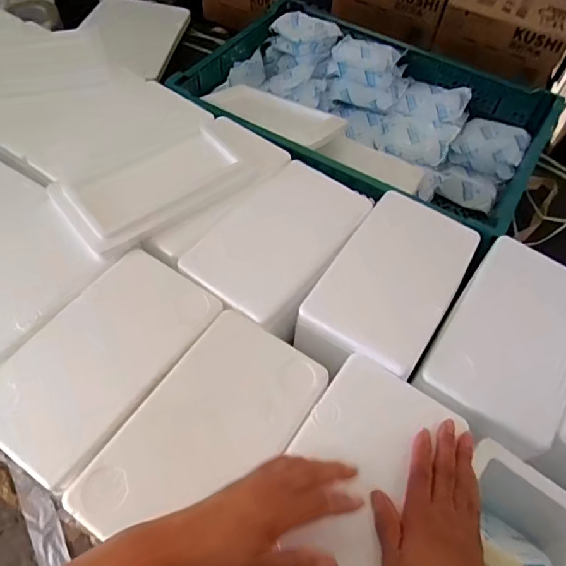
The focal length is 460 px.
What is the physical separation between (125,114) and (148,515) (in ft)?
1.876

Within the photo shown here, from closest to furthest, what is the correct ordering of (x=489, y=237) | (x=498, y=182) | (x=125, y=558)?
1. (x=125, y=558)
2. (x=489, y=237)
3. (x=498, y=182)

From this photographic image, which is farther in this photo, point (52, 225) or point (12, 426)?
point (52, 225)

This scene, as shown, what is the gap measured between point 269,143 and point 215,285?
0.886ft

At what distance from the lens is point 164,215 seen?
619 millimetres

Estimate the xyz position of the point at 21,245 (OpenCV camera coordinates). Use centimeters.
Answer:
(-33.0, -4.7, 58.4)

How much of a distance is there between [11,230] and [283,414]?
420 mm

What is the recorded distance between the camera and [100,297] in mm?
535

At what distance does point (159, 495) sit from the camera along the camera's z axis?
43.3 cm

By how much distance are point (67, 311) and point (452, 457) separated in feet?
1.436

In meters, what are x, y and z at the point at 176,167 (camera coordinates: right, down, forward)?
(-0.159, -0.172, 0.689)

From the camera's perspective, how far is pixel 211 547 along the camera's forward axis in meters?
0.331

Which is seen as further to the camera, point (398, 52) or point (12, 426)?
point (398, 52)

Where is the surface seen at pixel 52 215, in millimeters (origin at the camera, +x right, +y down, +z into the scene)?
(-297, -87, 597)

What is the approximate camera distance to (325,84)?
912 millimetres

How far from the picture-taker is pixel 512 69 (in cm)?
97.3

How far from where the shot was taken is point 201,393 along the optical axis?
48.9 centimetres

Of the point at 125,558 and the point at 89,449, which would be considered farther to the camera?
the point at 89,449

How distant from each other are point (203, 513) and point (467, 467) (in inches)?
10.32

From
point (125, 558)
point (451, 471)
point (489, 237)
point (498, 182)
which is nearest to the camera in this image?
point (125, 558)

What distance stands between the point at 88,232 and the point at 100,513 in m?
0.319

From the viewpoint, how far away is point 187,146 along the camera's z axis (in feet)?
2.296

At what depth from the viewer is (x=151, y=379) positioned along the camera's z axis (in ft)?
1.614
